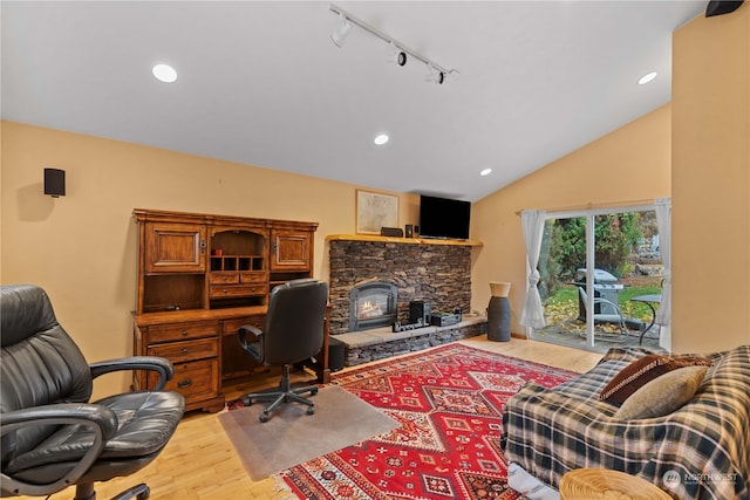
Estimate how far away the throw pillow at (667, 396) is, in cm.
139.6
